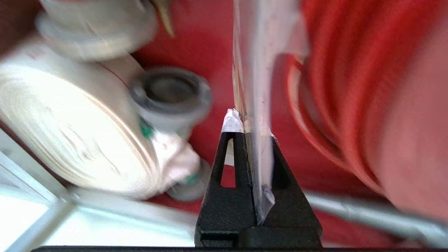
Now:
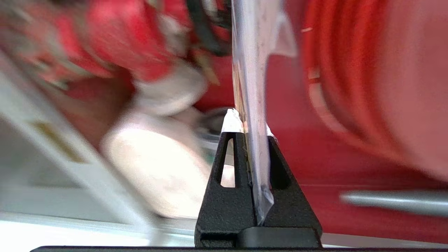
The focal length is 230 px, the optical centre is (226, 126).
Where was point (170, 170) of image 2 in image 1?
[88, 134]
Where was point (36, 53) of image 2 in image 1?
out of view
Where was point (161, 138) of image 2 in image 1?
[78, 91]
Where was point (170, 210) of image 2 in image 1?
[82, 179]
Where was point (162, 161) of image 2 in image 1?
[77, 120]
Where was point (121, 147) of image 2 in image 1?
[12, 89]
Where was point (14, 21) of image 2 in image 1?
out of view
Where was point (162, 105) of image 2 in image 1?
[83, 44]
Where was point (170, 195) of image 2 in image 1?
[85, 162]
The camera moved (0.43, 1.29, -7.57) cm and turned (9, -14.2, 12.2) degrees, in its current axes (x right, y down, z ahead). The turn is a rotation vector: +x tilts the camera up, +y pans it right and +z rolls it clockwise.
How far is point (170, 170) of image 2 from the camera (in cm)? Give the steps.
Same point in image 1: (88, 134)
Lens distortion: small
With the camera's turn undone = (88, 134) rotated by (-9, 14.2, -12.2) degrees = (162, 189)
Parallax in y = 189 − 170 = 19 px
Pixels from centre = 189 − 126 = 63 px
Depth = (focal length × move down − pixels from centre × move ahead) / parallax = (230 × 1.29 − 63 × (-7.57)) / 19 = (296.7 − (-476.91)) / 19 = 773.61 / 19 = 40.7 cm
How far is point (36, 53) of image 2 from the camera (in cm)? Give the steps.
Same point in image 1: out of view, so can't triangulate
Estimated depth ≈ 27.8 cm
